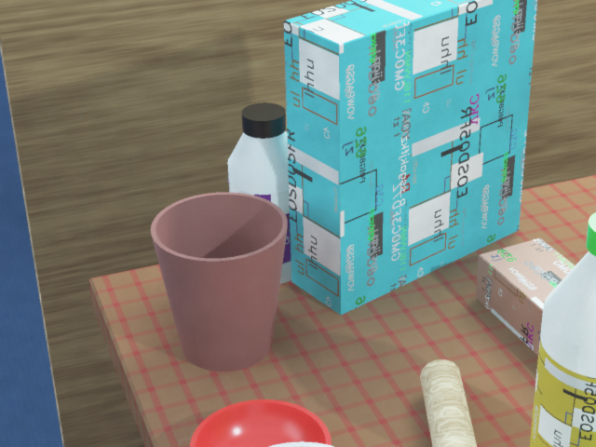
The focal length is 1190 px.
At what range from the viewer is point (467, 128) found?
822mm

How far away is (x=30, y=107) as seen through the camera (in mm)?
1130

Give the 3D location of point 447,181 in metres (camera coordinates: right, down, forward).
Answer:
(0.104, -0.030, 0.831)

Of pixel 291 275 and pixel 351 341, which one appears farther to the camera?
pixel 291 275

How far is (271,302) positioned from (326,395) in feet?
0.22

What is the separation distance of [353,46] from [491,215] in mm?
215

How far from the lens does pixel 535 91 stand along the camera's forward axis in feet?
4.35

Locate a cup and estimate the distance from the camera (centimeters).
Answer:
(222, 290), 72.1 centimeters

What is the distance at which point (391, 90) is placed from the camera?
29.92 inches

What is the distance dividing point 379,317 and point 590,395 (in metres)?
0.24

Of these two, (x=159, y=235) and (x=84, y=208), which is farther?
(x=84, y=208)

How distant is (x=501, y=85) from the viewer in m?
0.83

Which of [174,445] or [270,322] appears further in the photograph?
[270,322]

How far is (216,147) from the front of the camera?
1.22 m

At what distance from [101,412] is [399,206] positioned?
632mm

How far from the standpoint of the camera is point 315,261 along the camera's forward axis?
818 millimetres

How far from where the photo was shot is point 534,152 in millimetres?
1364

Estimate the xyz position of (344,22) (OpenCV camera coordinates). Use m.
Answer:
(0.029, -0.126, 0.747)
